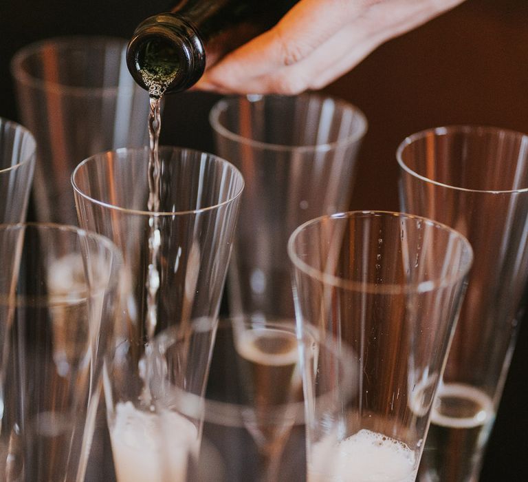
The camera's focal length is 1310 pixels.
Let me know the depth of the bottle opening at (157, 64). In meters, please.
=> 0.430 meters, roughly.
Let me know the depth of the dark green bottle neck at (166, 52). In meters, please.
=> 0.432 meters, roughly.
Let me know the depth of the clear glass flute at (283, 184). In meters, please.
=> 0.527 meters, roughly.
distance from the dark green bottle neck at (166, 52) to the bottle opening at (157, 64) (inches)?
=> 0.2 inches or so.
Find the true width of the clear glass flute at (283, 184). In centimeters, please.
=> That'd be about 5.8 centimeters.
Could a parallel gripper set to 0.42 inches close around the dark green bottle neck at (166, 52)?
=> No.
